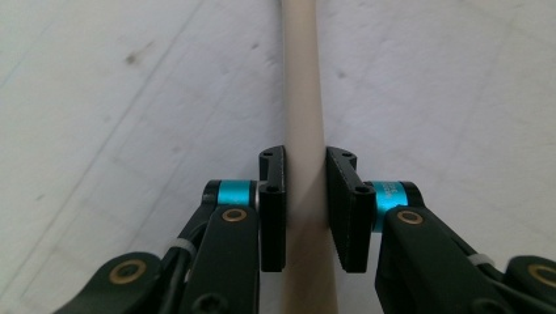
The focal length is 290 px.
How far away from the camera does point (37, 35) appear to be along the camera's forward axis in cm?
12.0

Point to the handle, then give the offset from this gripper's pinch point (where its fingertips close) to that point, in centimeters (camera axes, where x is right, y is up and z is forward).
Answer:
(302,79), offset (-0.2, 3.4, -1.8)

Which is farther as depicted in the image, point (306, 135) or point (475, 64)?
point (475, 64)

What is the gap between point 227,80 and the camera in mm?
120

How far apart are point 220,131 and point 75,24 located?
0.261 feet

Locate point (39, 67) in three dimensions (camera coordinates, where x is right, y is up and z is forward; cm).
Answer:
(-10.0, 3.8, 11.8)

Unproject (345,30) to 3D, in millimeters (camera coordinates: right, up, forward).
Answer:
(30, 56, 126)

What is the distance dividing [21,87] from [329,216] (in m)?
0.133

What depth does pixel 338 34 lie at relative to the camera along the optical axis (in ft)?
0.411

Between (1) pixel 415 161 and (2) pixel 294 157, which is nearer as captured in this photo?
(2) pixel 294 157

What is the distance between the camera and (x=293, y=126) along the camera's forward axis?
0.091 meters

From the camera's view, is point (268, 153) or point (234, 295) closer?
point (234, 295)

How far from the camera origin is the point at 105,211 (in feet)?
0.359

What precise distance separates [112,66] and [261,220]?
9.9cm

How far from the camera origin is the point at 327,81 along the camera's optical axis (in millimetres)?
121

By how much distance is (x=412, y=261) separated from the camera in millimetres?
52

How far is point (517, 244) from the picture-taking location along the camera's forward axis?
113 millimetres

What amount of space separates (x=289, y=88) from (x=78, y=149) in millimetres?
88
